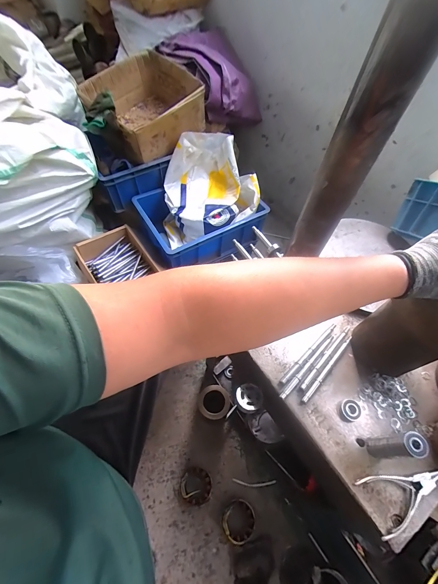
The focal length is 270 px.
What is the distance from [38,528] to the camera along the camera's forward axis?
0.22 metres

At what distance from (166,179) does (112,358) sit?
860mm

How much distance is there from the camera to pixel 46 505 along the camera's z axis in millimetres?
232

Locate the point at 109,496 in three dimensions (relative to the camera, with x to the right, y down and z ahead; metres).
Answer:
(-0.130, 0.243, 0.322)

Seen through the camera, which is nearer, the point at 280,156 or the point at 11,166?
the point at 11,166

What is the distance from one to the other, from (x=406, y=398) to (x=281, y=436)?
0.39m

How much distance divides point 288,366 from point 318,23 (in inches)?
39.35

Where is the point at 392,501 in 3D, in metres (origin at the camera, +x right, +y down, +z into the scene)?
(0.257, 0.309, 0.400)

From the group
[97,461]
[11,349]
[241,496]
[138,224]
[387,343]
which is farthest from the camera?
[138,224]

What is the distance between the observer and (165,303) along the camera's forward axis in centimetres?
22.7

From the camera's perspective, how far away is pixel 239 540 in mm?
663

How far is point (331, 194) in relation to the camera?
39.9 cm

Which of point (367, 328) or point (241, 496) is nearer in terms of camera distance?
point (367, 328)

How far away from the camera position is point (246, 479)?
76.2cm

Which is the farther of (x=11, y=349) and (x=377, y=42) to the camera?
(x=377, y=42)

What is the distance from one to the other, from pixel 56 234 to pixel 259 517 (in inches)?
39.05

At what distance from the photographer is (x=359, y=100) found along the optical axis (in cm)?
30.9

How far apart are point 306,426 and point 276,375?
0.09m

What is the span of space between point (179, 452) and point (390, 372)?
61.3 centimetres

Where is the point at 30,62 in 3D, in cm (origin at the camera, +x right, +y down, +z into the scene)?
(-52.6, -64.0, 75.7)

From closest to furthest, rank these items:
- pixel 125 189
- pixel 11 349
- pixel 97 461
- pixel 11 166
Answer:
pixel 11 349 → pixel 97 461 → pixel 11 166 → pixel 125 189

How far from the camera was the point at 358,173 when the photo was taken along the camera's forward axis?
14.33 inches

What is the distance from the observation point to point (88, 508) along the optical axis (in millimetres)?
296
